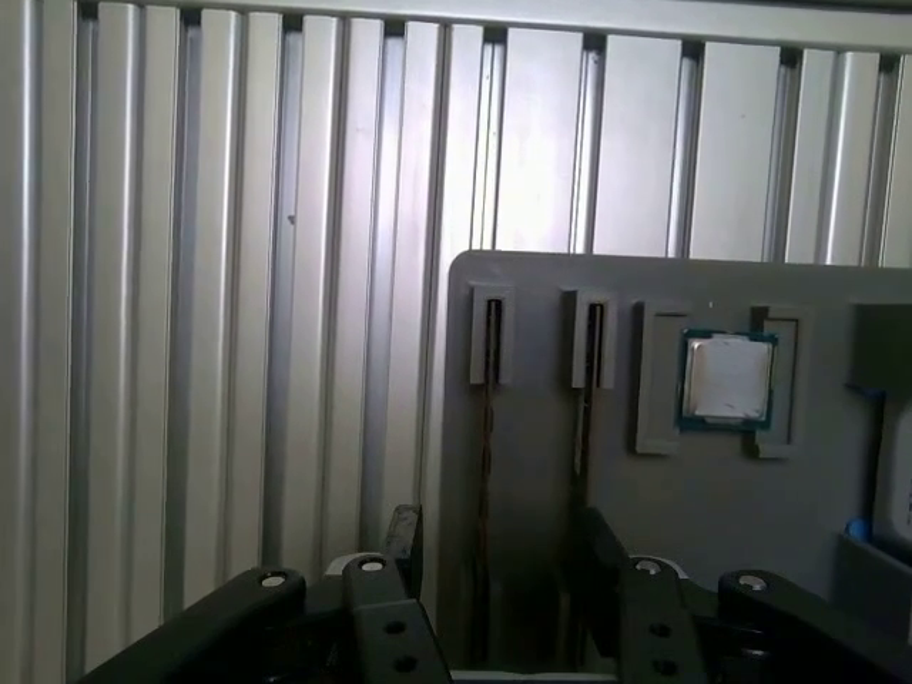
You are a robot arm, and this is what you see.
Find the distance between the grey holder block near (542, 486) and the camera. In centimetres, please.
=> The camera is 22.2 centimetres from the grey holder block near (542, 486).
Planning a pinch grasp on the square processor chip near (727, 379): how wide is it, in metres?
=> I'd say 0.035 metres.
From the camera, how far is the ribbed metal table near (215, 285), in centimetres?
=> I'd estimate 22.3 centimetres.
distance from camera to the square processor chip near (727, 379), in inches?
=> Looks like 8.2 inches.
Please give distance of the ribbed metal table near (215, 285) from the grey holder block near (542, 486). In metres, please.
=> ~0.152 metres
